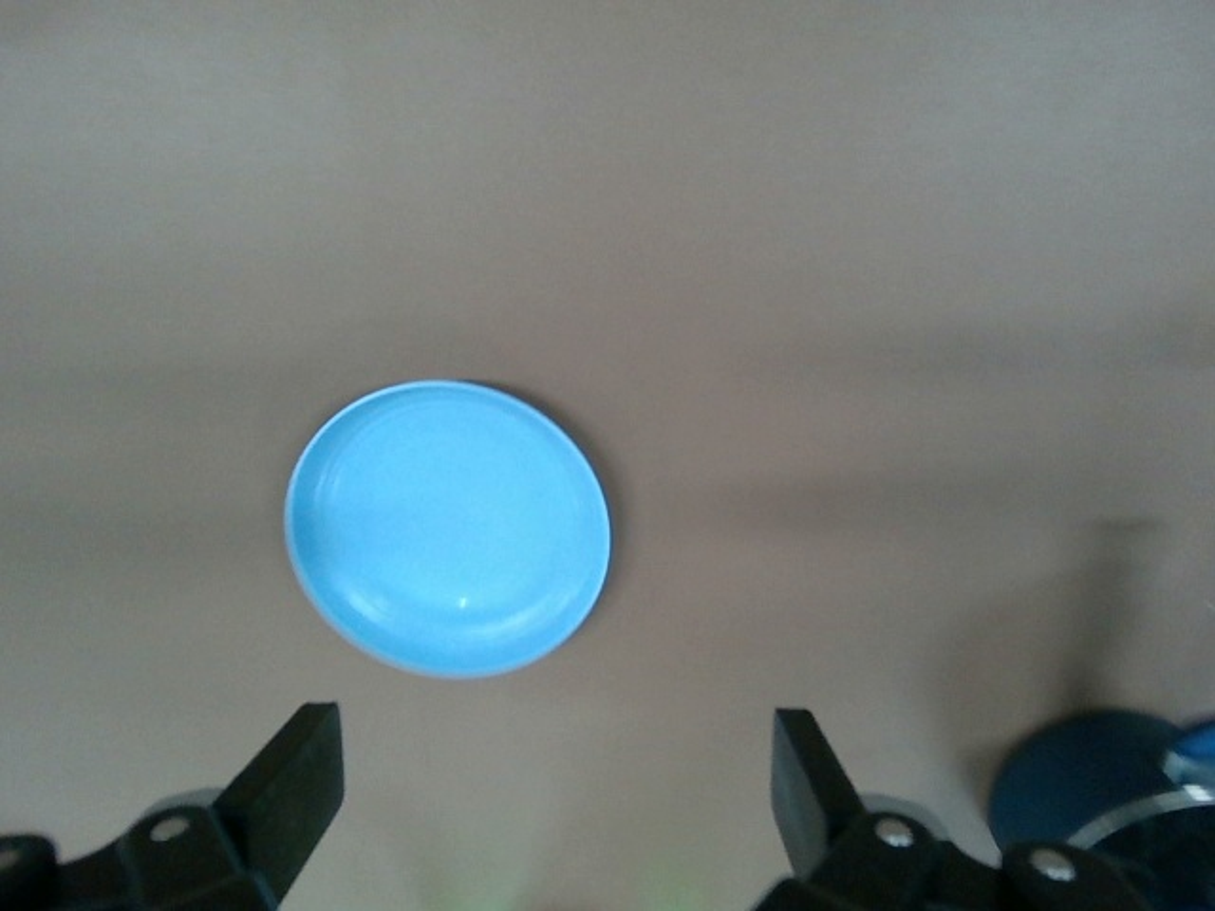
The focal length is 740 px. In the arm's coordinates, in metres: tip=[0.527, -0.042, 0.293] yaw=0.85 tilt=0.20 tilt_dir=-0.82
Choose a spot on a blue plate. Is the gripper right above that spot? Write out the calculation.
Blue plate: pixel (450, 528)
Spot straight below the gripper: (598, 406)
Gap right in the picture ≈ -0.095 m
Gap up in the picture ≈ -0.078 m
Picture right, in the arm's axes = (cos(yaw), sin(yaw)) = (cos(0.85), sin(0.85)) = (0.660, 0.751)
Picture up, in the arm's axes = (-sin(yaw), cos(yaw)) = (-0.751, 0.660)
Move = gap right * picture right + gap up * picture up = -0.095 * (0.660, 0.751) + (-0.078) * (-0.751, 0.660) = (-0.004, -0.123) m
Goal = tip + move = (0.527, -0.042) + (-0.004, -0.123) = (0.523, -0.165) m
Distance to move = sqrt((-0.004)^2 + (-0.123)^2) = 0.123 m
Lined up (within 0.02 m)? 0.123 >= 0.02, so no
